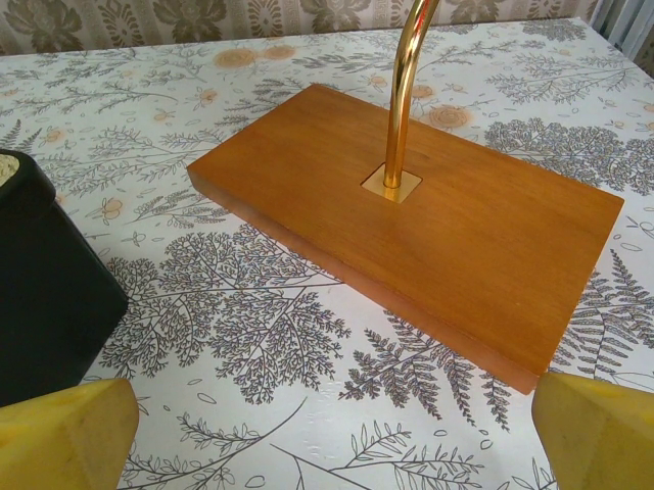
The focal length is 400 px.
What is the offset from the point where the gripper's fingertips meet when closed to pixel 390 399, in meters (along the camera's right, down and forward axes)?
(0.024, 0.028, 0.069)

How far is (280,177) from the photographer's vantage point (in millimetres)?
228

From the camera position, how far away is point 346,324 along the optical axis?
7.29 inches

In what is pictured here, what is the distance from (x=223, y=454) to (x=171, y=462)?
0.02m

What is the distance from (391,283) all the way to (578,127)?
20.3 cm

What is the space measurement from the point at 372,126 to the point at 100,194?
0.584 feet

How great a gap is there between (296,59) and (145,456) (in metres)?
0.33

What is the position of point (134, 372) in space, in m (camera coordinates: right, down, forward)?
(-0.086, 0.056, 0.174)

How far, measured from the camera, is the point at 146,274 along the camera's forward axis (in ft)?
0.68

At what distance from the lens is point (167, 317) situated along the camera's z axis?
19.1cm

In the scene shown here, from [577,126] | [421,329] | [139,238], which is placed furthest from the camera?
[577,126]

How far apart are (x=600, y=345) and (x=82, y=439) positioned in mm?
193

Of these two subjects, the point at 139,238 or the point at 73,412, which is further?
the point at 139,238

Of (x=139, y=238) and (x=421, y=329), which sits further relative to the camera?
(x=139, y=238)

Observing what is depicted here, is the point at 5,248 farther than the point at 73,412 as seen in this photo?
Yes

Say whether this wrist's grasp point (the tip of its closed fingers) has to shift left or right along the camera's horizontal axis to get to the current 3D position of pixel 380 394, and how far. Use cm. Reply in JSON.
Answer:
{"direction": "right", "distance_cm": 2.0}

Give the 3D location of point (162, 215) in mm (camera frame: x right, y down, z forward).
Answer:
(-99, -17, 236)

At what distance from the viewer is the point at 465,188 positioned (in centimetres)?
21.6

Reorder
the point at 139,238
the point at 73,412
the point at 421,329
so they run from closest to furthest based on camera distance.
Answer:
1. the point at 73,412
2. the point at 421,329
3. the point at 139,238

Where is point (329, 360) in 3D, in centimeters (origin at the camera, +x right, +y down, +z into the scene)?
(0.0, 5.1, 17.4)

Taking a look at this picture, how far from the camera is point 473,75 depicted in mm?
330

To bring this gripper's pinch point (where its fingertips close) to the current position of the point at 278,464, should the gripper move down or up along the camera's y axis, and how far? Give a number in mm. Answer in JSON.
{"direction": "down", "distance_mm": 47}

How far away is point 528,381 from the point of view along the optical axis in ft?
0.51

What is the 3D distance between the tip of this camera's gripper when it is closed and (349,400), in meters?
0.07

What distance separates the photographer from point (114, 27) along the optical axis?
0.39 metres

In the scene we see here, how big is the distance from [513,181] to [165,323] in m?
0.20

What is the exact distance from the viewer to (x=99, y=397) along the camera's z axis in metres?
0.08
